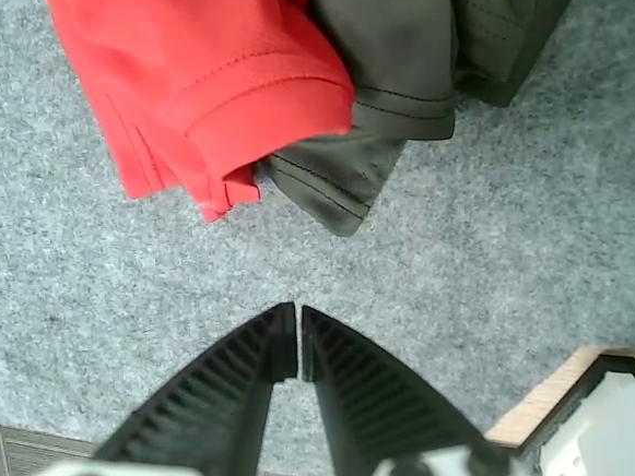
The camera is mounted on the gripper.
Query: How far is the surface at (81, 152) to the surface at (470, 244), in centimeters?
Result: roughly 19.2 cm
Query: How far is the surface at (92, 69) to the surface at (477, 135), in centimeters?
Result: roughly 16.6 cm
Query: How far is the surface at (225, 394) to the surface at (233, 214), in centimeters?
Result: roughly 14.7 cm
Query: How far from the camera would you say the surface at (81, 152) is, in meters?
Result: roughly 0.248 m
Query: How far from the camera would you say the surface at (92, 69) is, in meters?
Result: roughly 0.215 m
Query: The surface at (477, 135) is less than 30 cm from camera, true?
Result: yes
